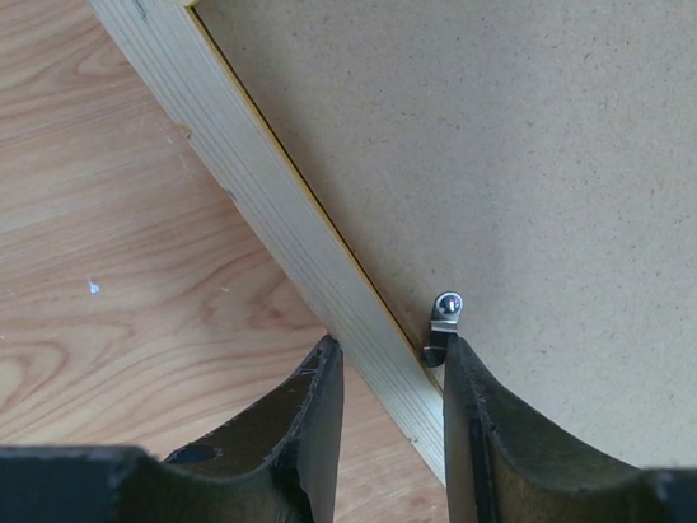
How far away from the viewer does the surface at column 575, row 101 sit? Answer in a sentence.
It's roughly 5.1 in from the lens.
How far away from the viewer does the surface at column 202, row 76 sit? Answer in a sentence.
It's roughly 4.6 in from the lens.
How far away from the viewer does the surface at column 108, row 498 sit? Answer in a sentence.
It's roughly 1.3 in from the lens.
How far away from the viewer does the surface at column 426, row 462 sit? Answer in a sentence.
It's roughly 6.8 in from the lens.
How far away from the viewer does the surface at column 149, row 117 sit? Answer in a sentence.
It's roughly 5.1 in from the lens.
